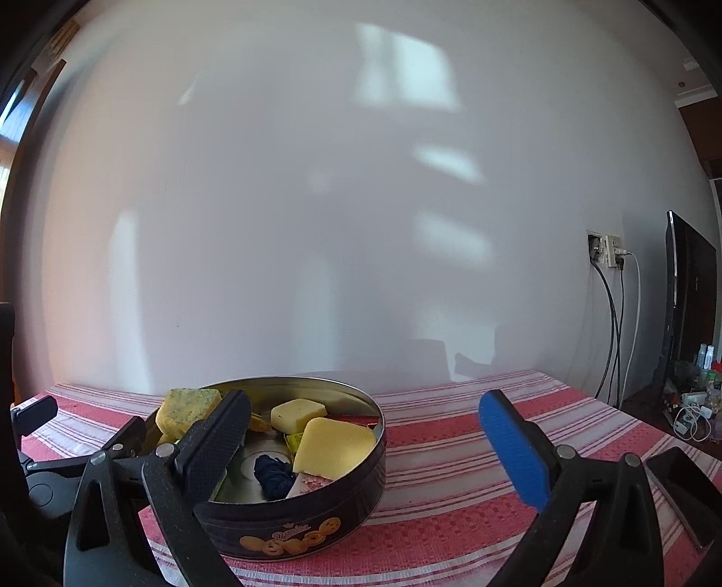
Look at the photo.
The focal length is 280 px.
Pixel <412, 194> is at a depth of 0.446 m.
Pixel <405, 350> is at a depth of 0.479 m.
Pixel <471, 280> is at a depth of 0.475 m.
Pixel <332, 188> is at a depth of 0.433 m.
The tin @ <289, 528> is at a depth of 0.135 m.
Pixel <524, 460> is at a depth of 0.065 m.
